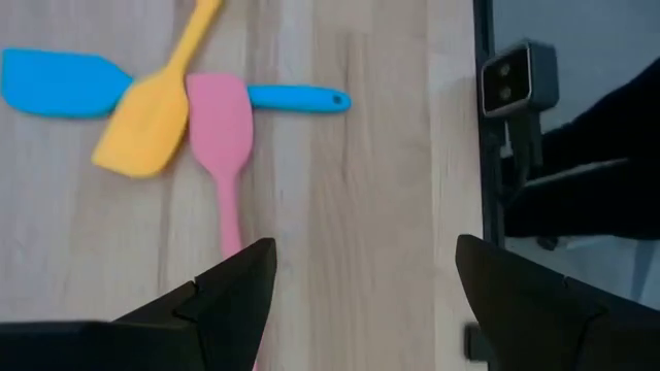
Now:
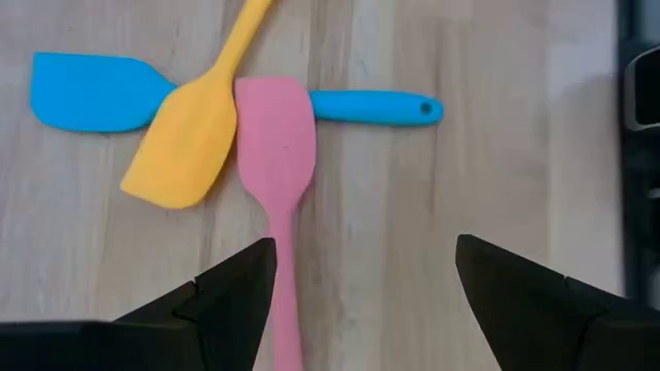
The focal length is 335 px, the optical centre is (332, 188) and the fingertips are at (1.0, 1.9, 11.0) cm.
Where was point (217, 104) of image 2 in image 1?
[171, 94]
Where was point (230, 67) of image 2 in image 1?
[182, 64]
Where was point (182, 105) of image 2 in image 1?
[142, 94]
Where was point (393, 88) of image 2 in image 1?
[312, 83]
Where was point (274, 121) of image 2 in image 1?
[219, 107]
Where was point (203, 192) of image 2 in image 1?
[162, 163]
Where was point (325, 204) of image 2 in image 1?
[261, 173]
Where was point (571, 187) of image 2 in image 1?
[446, 160]
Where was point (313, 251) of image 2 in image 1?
[253, 210]
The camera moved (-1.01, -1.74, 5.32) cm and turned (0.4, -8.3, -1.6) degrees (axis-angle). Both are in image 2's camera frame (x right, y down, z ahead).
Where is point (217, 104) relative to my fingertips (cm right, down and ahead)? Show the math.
Same point in image 1: (171, 94)
Lens distortion: small
Without the rotation = (171, 94) rotated by (-0.4, 8.3, 1.6) degrees = (230, 98)
Disparity in x = 230 - 217 = 13 px
Pixels from centre = 230 - 332 = -102 px
Depth = (focal length * move right - pixels from centre * move ahead) / disparity = (335 * (-1.01) - (-102) * 5.32) / 13 = (-338.35 - (-542.64)) / 13 = 204.29 / 13 = 15.7 cm
Right of the camera = (x - centre x) * depth / focal length = (217 - 332) * 15.7 / 335 = -5.4 cm
Down from the camera = (y - centre y) * depth / focal length = (104 - 188) * 15.7 / 335 = -3.9 cm
From the fingertips = (right, down, depth) - fingertips = (-5.4, -3.9, 15.7) - (1.0, 1.9, 11.0) = (-6.4, -5.8, 4.7) cm
Between the fingers? no
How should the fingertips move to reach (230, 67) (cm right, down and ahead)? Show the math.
Same point in image 1: (182, 64)
Lens distortion: small, but the shift is too small to rely on once the turn is undone
Depth by eye: about 16.4 cm
Right of the camera = (x - centre x) * depth / focal length = (230 - 332) * 16.4 / 335 = -5.0 cm
Down from the camera = (y - centre y) * depth / focal length = (67 - 188) * 16.4 / 335 = -5.9 cm
From the fingertips = (right, down, depth) - fingertips = (-5.0, -5.9, 16.4) - (1.0, 1.9, 11.0) = (-6.0, -7.8, 5.4) cm
Between the fingers? no
